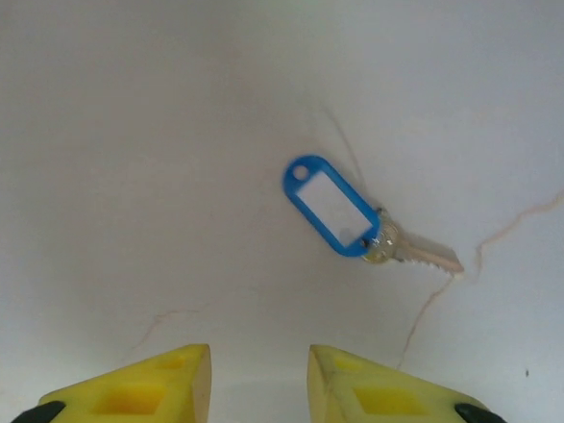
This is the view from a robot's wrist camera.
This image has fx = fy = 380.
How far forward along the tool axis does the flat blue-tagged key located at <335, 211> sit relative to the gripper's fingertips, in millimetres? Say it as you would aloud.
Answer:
Seventy-two millimetres.
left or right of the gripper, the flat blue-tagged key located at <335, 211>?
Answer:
Right.
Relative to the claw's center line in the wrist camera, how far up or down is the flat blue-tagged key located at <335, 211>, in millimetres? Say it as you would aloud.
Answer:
Up: nine millimetres.
